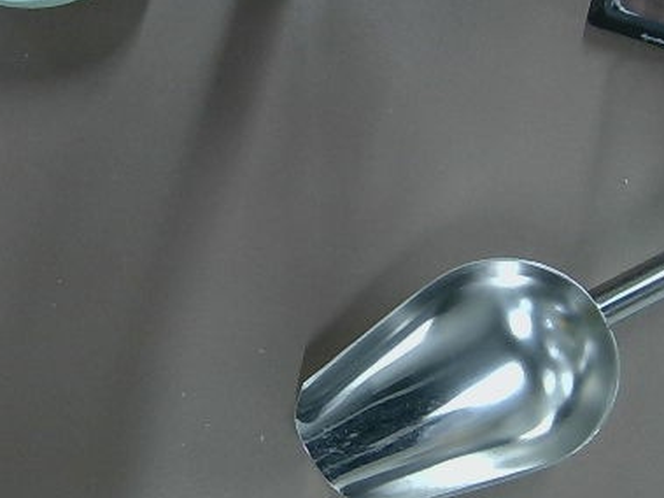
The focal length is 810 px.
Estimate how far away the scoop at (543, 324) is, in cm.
36.1
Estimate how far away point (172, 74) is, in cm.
41.1
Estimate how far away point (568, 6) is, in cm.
41.8
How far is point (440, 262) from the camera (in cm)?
40.6
